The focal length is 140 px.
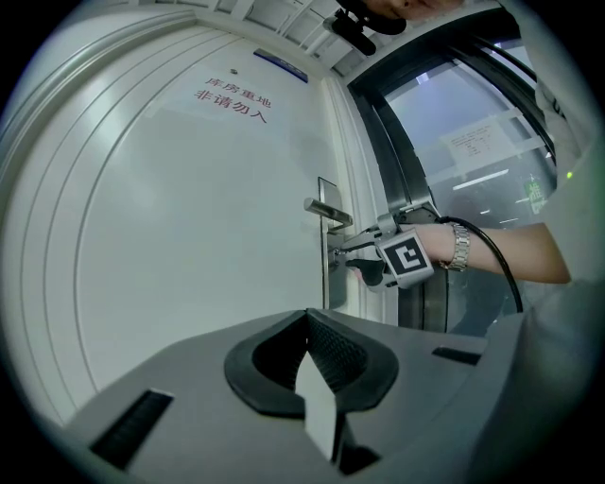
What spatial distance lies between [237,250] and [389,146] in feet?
2.861

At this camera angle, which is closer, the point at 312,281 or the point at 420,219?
the point at 420,219

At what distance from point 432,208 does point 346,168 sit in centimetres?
28.1

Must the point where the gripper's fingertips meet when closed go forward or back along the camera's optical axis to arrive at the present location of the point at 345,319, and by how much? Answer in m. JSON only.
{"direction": "back", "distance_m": 0.024}

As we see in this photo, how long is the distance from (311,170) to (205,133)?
0.253 m

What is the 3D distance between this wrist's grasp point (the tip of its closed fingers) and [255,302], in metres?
0.139

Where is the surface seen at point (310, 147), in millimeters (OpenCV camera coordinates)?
(24, -263, 364)

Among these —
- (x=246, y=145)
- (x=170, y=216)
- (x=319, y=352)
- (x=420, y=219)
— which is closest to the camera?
(x=319, y=352)

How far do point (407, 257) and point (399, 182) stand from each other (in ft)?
1.941

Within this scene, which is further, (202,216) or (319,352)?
(202,216)

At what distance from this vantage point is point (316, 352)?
8.7 centimetres

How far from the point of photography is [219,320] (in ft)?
0.573

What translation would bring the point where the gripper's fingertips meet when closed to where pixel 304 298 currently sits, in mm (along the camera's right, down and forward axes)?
(-2, 60, 157)

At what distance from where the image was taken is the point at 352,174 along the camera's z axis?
1.318ft

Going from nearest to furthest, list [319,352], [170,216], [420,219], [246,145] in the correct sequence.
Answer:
1. [319,352]
2. [170,216]
3. [420,219]
4. [246,145]

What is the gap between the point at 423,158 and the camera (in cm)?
52.2

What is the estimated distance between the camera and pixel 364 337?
0.206 ft

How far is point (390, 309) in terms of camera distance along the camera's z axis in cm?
41.2

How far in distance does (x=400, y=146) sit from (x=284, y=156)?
2.404 ft

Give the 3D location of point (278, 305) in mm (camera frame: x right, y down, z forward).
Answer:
(-41, 114, 233)

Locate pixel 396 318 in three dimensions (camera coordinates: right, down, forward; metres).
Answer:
(0.356, 0.294, 0.440)

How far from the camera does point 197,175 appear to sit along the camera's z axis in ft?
0.619

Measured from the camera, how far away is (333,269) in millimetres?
316

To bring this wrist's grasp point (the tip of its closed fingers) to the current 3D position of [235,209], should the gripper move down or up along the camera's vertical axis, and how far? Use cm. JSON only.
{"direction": "up", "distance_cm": 10.5}

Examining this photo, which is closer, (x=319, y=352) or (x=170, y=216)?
(x=319, y=352)

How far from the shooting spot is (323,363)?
0.079 m

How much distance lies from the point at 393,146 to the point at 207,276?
0.975 m
